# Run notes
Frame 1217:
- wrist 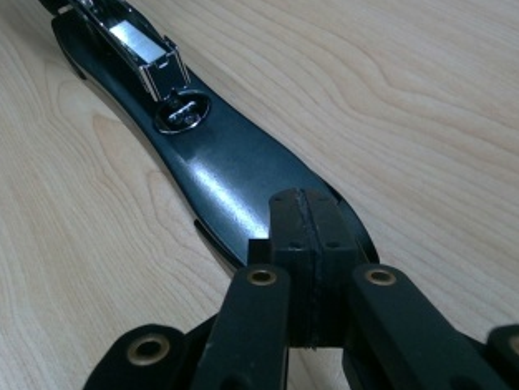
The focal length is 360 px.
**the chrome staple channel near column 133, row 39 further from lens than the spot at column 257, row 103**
No

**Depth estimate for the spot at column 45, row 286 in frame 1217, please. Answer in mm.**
148 millimeters

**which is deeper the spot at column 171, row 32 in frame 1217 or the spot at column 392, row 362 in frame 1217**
The spot at column 171, row 32 in frame 1217

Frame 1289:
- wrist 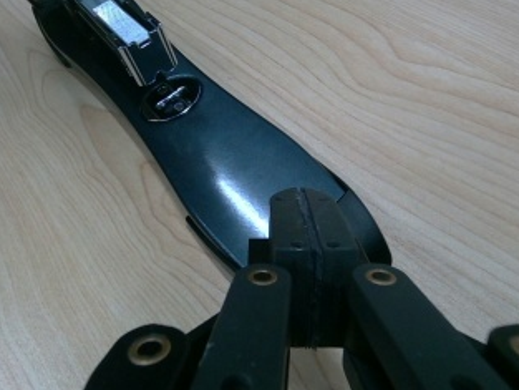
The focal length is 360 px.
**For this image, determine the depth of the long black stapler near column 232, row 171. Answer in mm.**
134 millimeters

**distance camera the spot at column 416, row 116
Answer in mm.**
148 millimeters

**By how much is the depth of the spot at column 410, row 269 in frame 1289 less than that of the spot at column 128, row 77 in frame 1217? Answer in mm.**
65 millimeters

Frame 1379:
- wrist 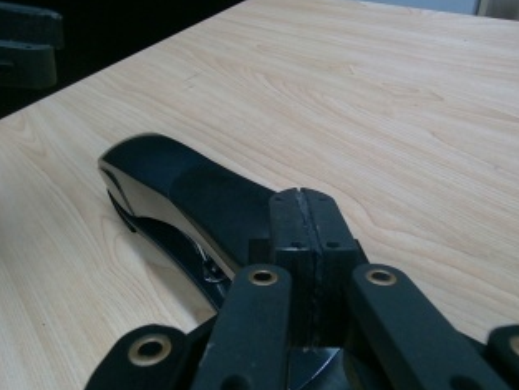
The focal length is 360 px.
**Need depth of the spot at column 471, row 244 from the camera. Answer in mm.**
214 millimeters

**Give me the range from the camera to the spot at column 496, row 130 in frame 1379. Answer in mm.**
281 millimeters

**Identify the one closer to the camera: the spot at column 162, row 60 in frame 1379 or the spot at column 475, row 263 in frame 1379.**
The spot at column 475, row 263 in frame 1379

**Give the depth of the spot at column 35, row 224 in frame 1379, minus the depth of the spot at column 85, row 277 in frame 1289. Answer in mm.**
163 millimeters

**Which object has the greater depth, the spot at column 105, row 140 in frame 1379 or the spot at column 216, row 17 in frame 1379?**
The spot at column 216, row 17 in frame 1379

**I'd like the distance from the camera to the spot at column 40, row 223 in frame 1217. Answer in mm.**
165 millimeters

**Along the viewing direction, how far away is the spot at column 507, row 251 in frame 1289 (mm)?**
116 millimeters

